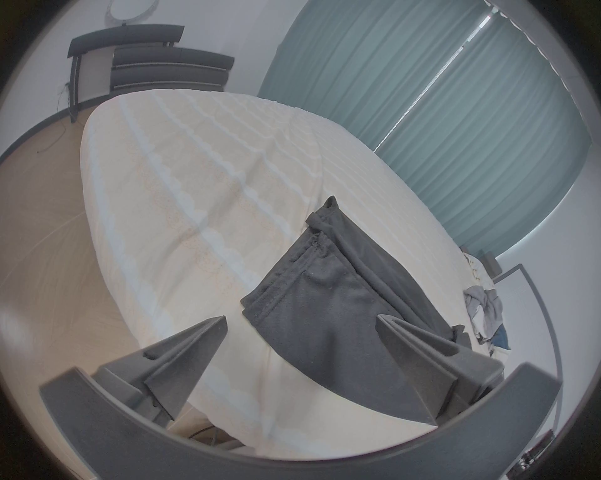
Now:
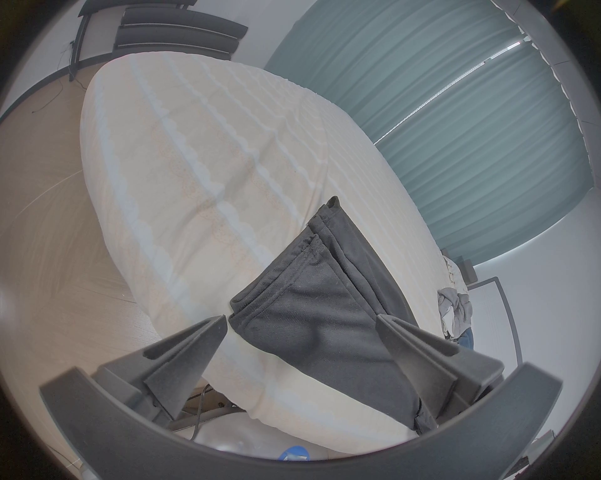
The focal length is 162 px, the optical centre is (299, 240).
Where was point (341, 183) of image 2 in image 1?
[340, 194]
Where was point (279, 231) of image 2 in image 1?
[270, 253]
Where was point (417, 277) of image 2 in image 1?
[438, 281]
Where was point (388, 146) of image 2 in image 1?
[388, 151]
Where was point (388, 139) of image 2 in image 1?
[387, 143]
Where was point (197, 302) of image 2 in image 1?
hidden
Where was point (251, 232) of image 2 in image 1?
[238, 258]
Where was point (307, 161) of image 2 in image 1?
[300, 176]
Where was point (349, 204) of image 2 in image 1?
[351, 214]
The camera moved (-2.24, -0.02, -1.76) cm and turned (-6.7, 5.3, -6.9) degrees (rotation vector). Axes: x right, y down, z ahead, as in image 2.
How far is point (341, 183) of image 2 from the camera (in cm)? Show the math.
In image 1: (340, 194)
Lens distortion: small
With the camera's turn undone = (340, 194) rotated by (6.7, -5.3, 6.9) degrees = (332, 179)
Parallax in x = 332 − 341 = -9 px, too small to triangulate
Estimated depth ≈ 32.4 cm
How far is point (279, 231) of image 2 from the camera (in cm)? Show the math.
In image 1: (270, 253)
Lens distortion: small
With the camera's turn undone = (270, 253) rotated by (6.7, -5.3, 6.9) degrees = (254, 230)
Parallax in x = 254 − 279 = -25 px
Pixels from centre = 254 − 299 = -45 px
Depth = (focal length × move right − pixels from centre × move ahead) ÷ parallax = (162 × (-2.24) − (-45) × (-1.76)) ÷ (-25) = (-362.88 − 79.2) ÷ (-25) = -442.08 ÷ (-25) = 17.7 cm
